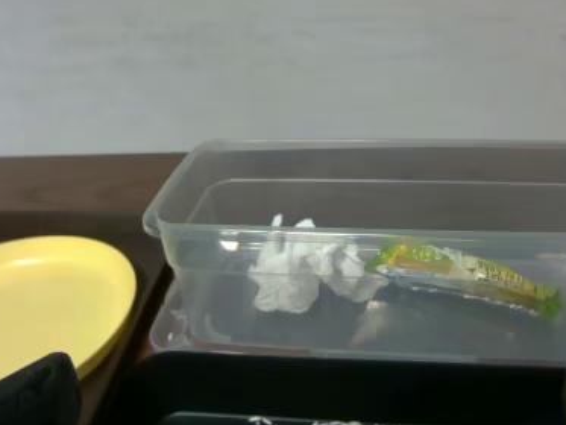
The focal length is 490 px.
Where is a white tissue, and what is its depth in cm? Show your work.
Position in the image: (296, 263)
Endpoints: (249, 270), (385, 278)
Apparent size = sqrt((385 - 249)**2 + (278 - 270)**2) = 136 px
Real size ~ 8.0 cm
Depth = focal length * real size / apparent size = 490 * 8.0 / 136 = 28.8 cm
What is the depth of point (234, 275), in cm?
29.8
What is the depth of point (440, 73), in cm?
56.4
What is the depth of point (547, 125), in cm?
59.1
